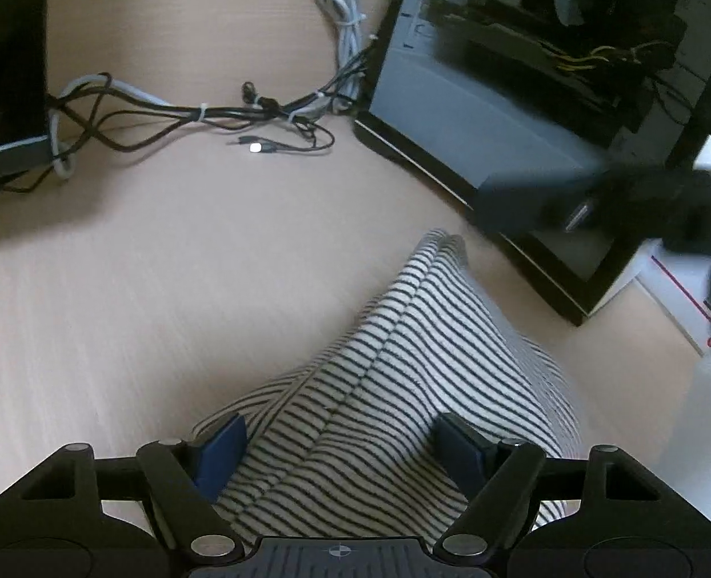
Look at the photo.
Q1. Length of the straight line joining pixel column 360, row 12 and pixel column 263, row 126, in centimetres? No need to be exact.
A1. My estimate is 19 centimetres.

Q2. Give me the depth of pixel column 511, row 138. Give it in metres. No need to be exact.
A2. It's roughly 0.36 metres from the lens.

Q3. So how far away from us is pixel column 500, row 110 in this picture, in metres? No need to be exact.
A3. Pixel column 500, row 110 sits about 0.36 metres away.

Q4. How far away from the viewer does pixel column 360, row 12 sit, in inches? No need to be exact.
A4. It's roughly 17 inches from the lens.

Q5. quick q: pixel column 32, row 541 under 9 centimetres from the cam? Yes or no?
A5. Yes

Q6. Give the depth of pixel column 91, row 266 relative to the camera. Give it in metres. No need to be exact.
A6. That's 0.26 metres.

